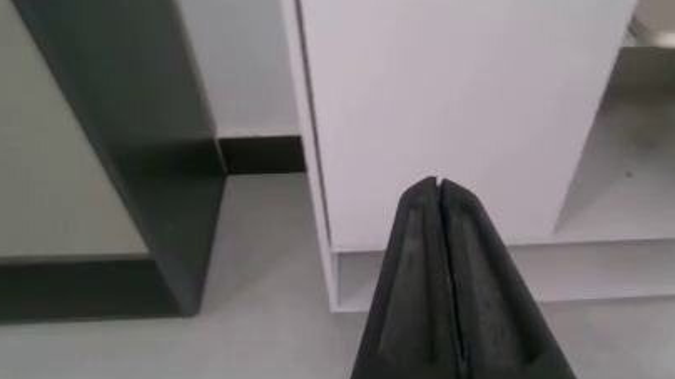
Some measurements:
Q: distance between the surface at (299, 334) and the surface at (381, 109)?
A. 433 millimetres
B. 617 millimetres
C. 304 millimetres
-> C
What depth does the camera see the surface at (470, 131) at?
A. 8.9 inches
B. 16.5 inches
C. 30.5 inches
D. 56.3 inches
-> B
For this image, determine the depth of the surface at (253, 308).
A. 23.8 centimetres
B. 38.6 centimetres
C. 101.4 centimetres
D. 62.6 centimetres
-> D
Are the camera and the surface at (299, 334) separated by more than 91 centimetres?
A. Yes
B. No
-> B
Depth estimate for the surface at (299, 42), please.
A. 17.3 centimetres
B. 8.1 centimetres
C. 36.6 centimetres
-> C
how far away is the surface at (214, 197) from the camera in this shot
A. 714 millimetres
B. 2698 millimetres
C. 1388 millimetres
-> A
